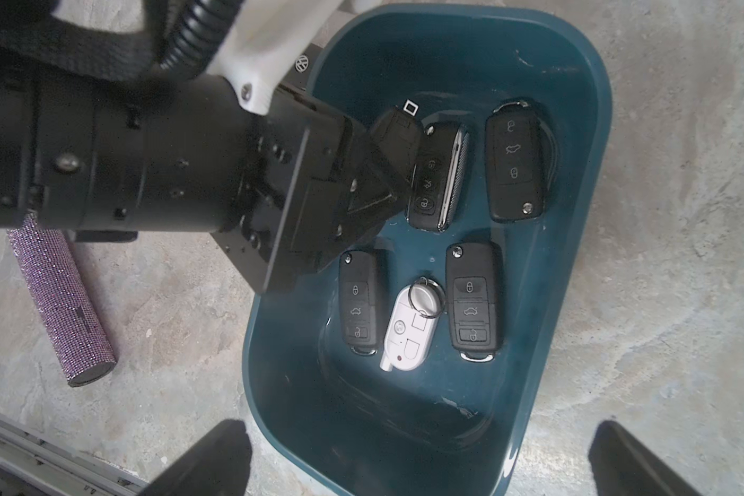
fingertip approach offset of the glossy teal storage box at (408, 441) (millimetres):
90
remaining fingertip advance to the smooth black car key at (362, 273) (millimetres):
147
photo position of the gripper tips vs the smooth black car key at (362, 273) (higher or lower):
lower
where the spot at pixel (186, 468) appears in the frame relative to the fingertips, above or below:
below
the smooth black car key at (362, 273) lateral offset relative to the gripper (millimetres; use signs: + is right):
-39
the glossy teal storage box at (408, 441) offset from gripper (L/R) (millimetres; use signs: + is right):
-6
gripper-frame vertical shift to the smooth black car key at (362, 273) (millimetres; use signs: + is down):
47
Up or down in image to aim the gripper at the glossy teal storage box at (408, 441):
down
